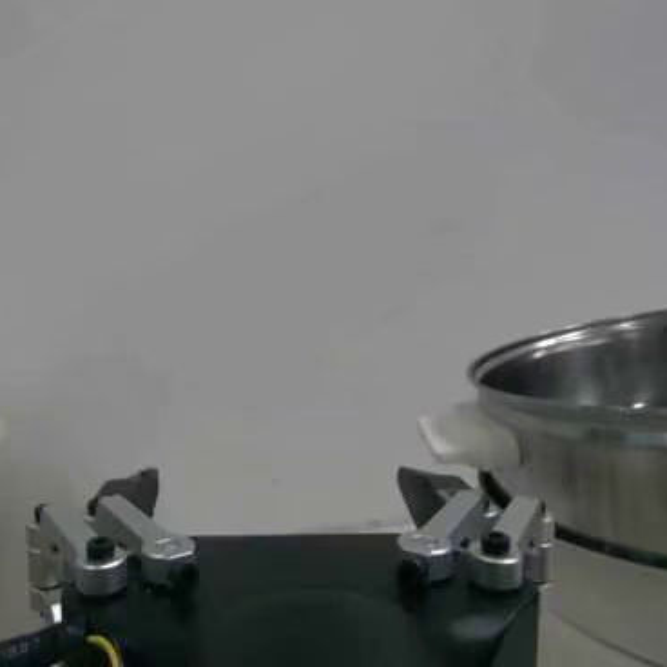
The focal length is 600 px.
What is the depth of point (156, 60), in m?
0.665
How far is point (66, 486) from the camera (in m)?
0.727
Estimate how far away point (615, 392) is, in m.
0.449
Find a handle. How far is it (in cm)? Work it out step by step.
Location: (466, 439)
Endpoints: (421, 435), (513, 435)
Size in pixels = 513 - 421 = 92 px
Physical size ≈ 5.5 cm
Distance from the camera = focal length × physical size / size in pixels = 600 × 5.5 / 92 = 35.9 cm
